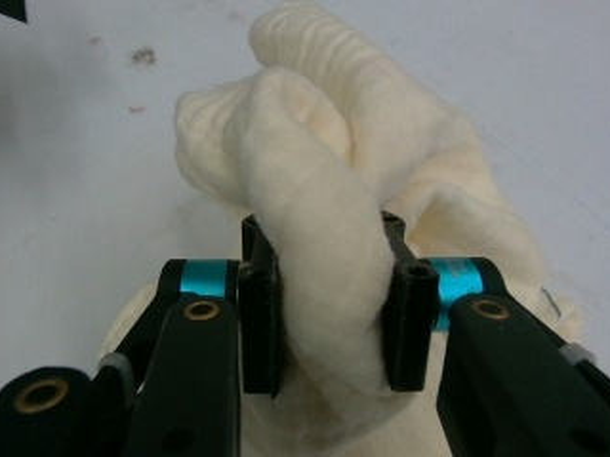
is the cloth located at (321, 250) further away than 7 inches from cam no
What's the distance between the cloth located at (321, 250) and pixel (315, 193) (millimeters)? About 12 millimeters, straight-line.
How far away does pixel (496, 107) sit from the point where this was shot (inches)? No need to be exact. The camera is 9 inches from pixel (496, 107).
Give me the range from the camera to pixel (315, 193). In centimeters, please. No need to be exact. That's 8 centimeters.
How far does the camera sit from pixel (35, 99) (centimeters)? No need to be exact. Pixel (35, 99) sits about 28 centimeters away.
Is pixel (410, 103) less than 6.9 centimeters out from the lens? no
